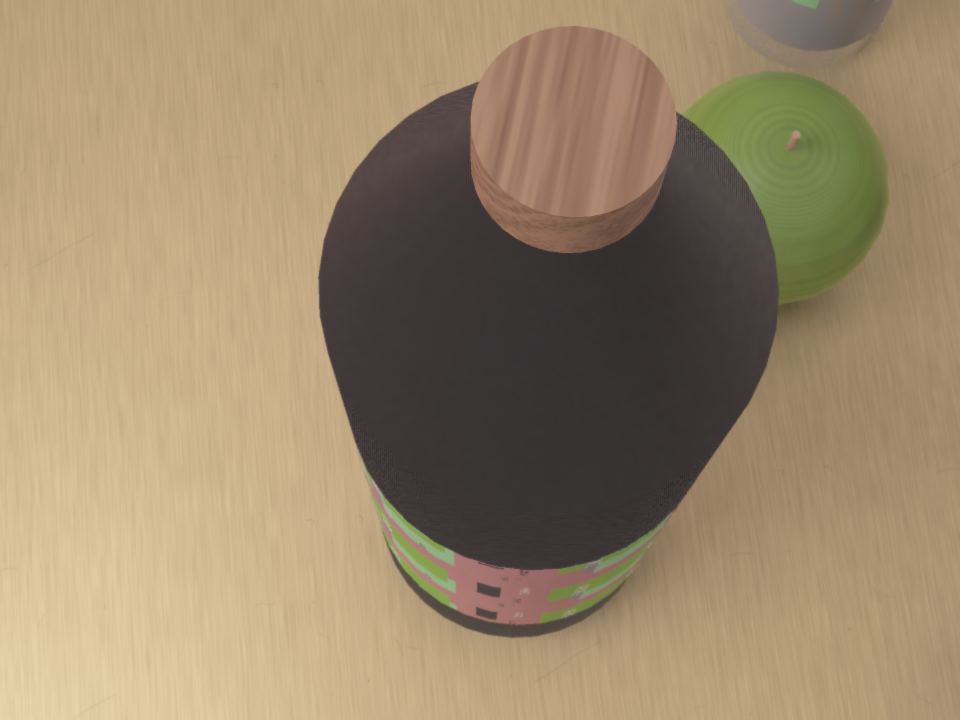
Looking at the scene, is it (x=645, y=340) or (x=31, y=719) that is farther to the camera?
(x=31, y=719)

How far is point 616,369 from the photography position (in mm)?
281

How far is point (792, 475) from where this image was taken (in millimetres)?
546

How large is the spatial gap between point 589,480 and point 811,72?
0.322 metres

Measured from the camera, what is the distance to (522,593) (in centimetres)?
42.2

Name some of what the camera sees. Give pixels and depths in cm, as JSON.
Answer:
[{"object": "bottle", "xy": [542, 327], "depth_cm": 27.2}]

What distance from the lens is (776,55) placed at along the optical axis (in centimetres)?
57.9

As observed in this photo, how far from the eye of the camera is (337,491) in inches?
21.39

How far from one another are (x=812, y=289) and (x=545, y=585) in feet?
0.532

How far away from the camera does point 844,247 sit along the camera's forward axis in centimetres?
51.0

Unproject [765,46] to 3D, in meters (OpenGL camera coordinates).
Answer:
(0.099, 0.109, -0.578)

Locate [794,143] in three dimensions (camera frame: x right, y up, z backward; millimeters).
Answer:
(93, 64, -495)

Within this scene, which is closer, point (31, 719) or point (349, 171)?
point (31, 719)

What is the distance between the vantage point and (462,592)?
0.446 metres

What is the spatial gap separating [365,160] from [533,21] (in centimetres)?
28.0

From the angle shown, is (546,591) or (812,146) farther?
(812,146)

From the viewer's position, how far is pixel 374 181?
1.010 feet

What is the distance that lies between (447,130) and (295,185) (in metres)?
0.289
